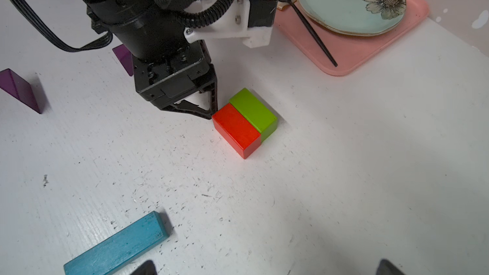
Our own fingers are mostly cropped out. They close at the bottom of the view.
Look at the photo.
> How far away along the pointing direction is the red wooden brick at [235, 128] from the gripper fingertips in inches?
7.2 in forward.
> Say how the jaws should travel, in their own frame, to arrive at the green brick at [243, 101]. Report lengths in inches.
Move 1.3 in left, 0.4 in up and 8.3 in forward.
> What is the lateral distance, with direction, from the gripper tips to the red wooden brick at [235, 128] in inches?
Roughly 1.6 in left.
